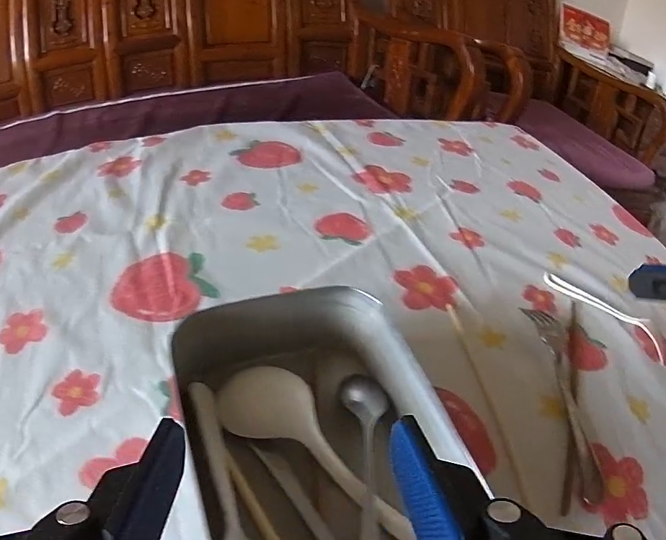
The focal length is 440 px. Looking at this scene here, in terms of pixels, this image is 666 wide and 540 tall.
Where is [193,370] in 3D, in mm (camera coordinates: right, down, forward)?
(-80, 57, 241)

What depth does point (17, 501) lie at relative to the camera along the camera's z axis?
0.175 metres

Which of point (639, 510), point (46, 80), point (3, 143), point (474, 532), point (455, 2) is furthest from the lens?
point (455, 2)

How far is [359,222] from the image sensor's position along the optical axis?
1.368 ft

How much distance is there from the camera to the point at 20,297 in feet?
0.961

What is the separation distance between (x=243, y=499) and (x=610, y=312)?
1.183 feet

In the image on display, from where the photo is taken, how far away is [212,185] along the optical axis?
0.444 m

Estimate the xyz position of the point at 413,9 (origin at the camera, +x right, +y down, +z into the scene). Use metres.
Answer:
(0.262, -0.806, 1.181)

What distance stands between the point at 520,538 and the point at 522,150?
68.7 cm

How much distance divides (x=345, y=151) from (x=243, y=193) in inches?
6.39

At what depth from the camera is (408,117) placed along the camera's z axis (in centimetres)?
97.7

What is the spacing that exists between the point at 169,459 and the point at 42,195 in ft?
1.458

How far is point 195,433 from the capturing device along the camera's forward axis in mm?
219

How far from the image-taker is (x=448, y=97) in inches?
33.31

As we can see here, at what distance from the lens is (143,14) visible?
0.938m

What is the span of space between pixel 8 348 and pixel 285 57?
1.088m

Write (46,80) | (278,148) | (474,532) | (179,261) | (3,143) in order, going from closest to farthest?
(474,532)
(179,261)
(278,148)
(3,143)
(46,80)

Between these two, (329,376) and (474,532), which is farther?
(329,376)

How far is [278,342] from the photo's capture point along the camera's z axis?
272mm

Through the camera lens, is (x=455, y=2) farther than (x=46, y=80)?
Yes

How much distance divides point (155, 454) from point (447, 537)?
0.065 meters

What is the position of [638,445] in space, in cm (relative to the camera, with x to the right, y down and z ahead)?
(23.2, 12.1, 25.3)

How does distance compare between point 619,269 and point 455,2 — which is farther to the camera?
point 455,2
